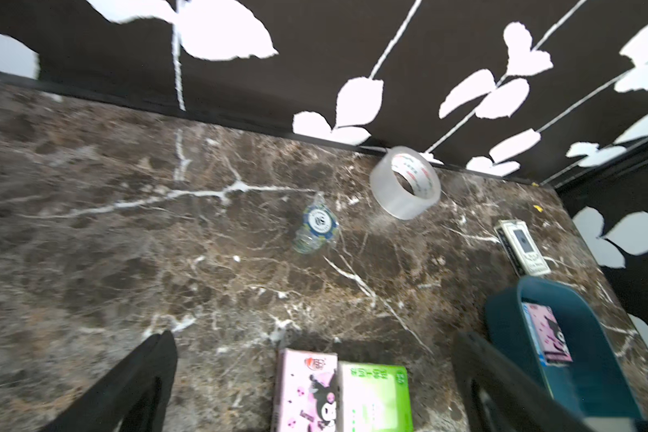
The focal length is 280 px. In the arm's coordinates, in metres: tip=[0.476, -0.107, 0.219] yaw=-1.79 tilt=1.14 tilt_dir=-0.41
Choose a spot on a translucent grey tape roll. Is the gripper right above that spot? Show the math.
Translucent grey tape roll: at (401, 161)
Spot straight below the gripper: (230, 381)
Error right in the picture ~ 0.213 m
Error up in the picture ~ 0.284 m
Picture right, in the arm's axes = (cos(yaw), sin(yaw)) = (cos(-1.79), sin(-1.79)) = (-0.217, -0.976)
Picture up, in the arm's axes = (-sin(yaw), cos(yaw)) = (0.976, -0.217)
Move = error right * picture right + error up * picture up = 0.213 * (-0.217, -0.976) + 0.284 * (0.976, -0.217) = (0.231, -0.270) m
Target = tip + move = (0.476, -0.107) + (0.231, -0.270) = (0.707, -0.377) m
Distance to move = sqrt(0.231**2 + (-0.270)**2) = 0.355 m
Lined up (within 0.02 m)? 0.355 >= 0.02, so no
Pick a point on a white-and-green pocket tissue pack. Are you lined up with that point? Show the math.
White-and-green pocket tissue pack: at (373, 408)
Spot straight below the gripper: (230, 381)
Error right in the picture ~ 0.128 m
Error up in the picture ~ -0.018 m
Picture right, in the arm's axes = (cos(yaw), sin(yaw)) = (cos(-1.79), sin(-1.79)) = (-0.217, -0.976)
Picture up, in the arm's axes = (-sin(yaw), cos(yaw)) = (0.976, -0.217)
Move = error right * picture right + error up * picture up = 0.128 * (-0.217, -0.976) + (-0.018) * (0.976, -0.217) = (-0.045, -0.121) m
Target = tip + move = (0.476, -0.107) + (-0.045, -0.121) = (0.431, -0.228) m
Distance to move = sqrt((-0.045)**2 + (-0.121)**2) = 0.129 m
Lined up (within 0.02 m)? 0.129 >= 0.02, so no
